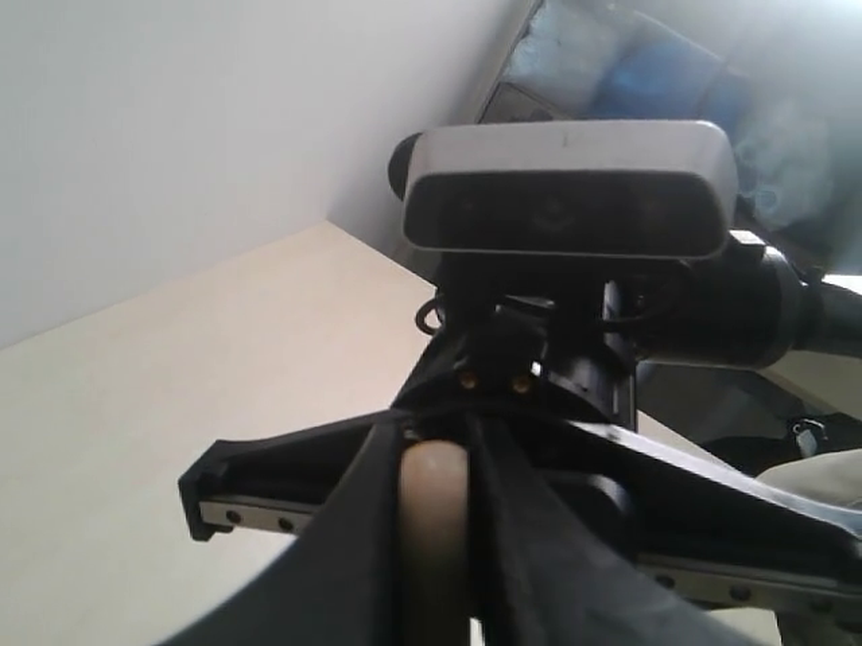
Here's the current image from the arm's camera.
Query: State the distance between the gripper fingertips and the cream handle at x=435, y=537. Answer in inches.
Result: 1.3
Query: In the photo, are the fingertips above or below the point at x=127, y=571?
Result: above
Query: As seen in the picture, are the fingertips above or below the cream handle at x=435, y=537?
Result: above
